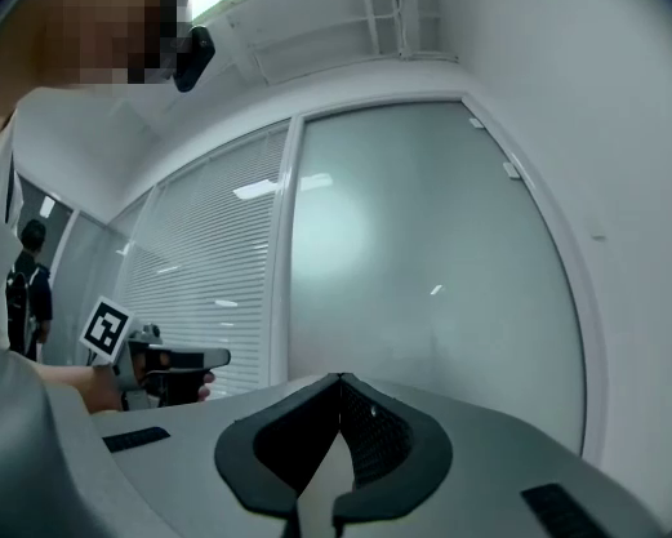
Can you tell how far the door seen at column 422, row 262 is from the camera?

It's 503 millimetres away.

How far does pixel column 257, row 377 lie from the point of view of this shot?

Pixel column 257, row 377 sits about 454 millimetres away.

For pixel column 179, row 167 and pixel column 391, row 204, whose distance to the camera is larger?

The farther one is pixel column 179, row 167.

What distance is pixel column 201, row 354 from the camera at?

Somewhere near 209 millimetres.

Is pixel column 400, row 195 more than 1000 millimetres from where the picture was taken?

no

